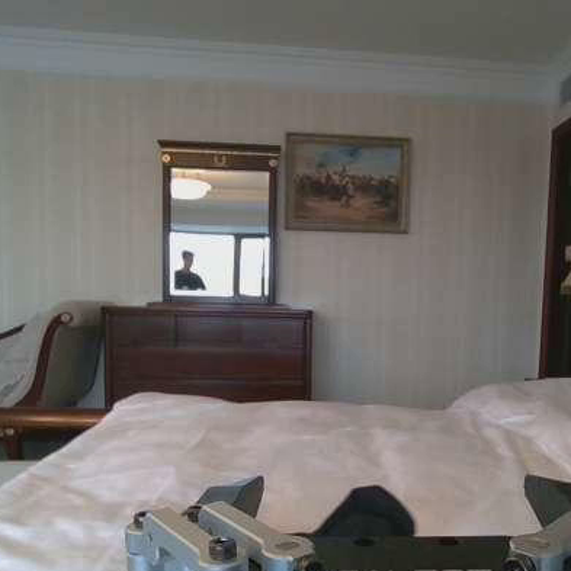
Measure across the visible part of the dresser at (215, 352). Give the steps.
True size: about 113.1 cm
Endpoints: (105, 357), (309, 348)
Apparent size = sqrt((309 - 105)^2 + (357 - 348)^2) = 204 px
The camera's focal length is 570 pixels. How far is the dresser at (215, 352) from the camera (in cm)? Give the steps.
Depth = focal length * true size / apparent size = 570 * 113.1 / 204 = 316.0 cm
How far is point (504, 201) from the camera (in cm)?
380.8
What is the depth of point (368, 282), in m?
3.765
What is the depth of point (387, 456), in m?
1.149
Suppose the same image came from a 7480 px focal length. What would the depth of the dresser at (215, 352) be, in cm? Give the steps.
Depth = focal length * true size / apparent size = 7480 * 113.1 / 204 = 4147.0 cm
